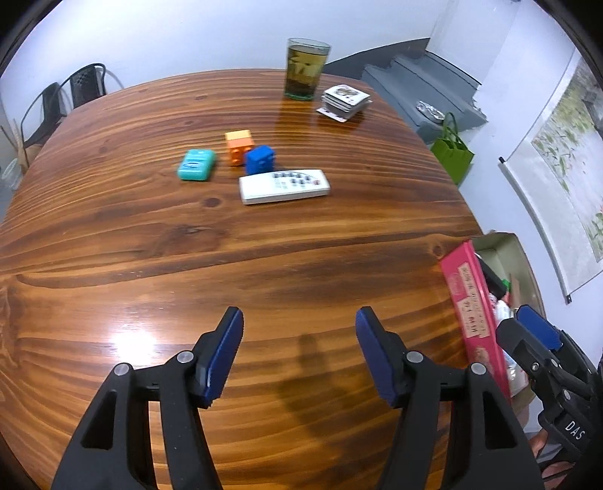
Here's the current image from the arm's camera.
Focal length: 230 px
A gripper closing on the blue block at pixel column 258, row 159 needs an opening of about 3.6 centimeters.
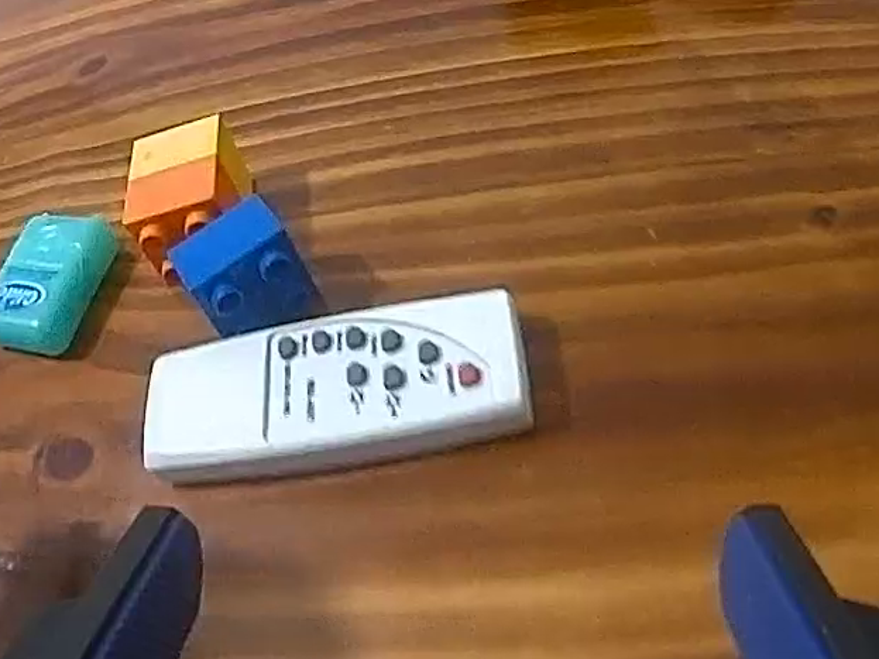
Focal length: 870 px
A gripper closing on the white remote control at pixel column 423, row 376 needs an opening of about 4.0 centimeters.
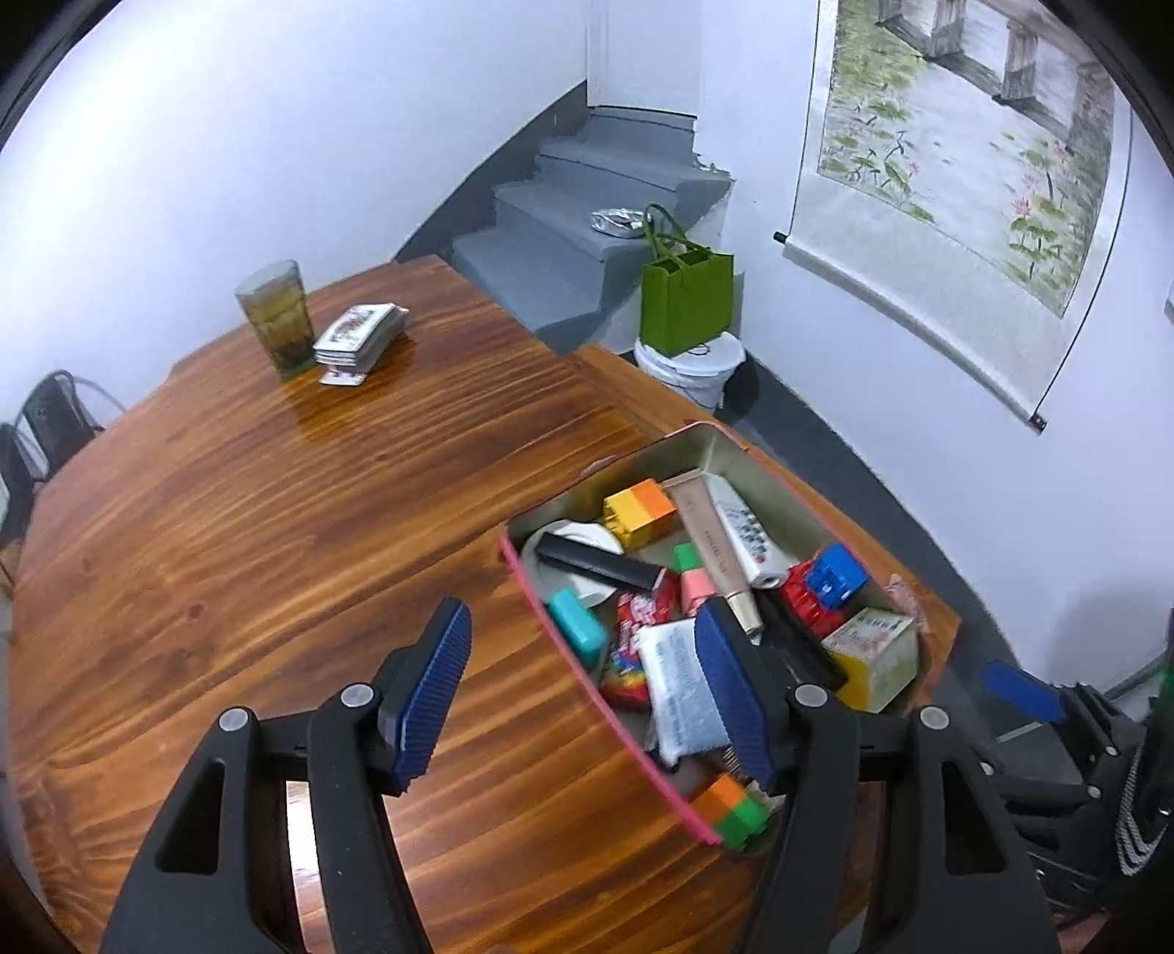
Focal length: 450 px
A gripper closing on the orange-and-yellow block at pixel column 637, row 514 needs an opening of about 4.6 centimeters.
